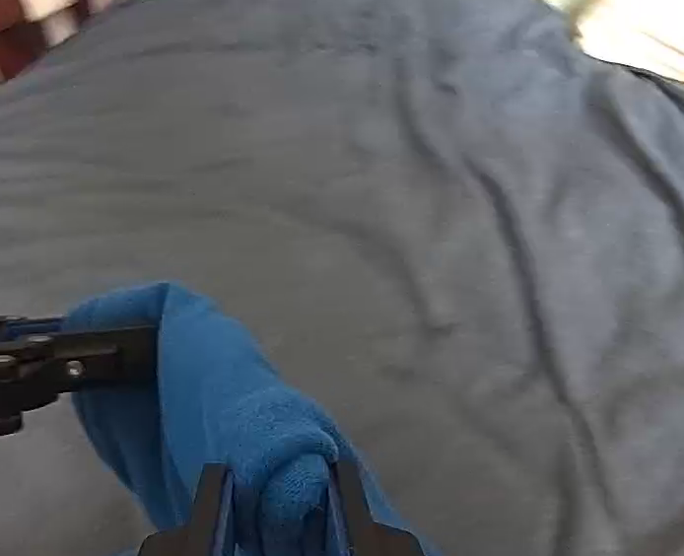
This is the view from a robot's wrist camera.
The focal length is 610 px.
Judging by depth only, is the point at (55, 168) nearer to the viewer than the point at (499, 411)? No.
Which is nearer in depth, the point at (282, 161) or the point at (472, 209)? The point at (472, 209).
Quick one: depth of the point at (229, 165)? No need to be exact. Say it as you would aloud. Sixty centimetres.
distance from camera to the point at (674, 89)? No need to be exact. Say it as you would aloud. Forty-eight centimetres.
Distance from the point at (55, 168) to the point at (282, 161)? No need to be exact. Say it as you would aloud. Thirty-four centimetres.
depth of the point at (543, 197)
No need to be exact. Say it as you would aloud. Forty-three centimetres.
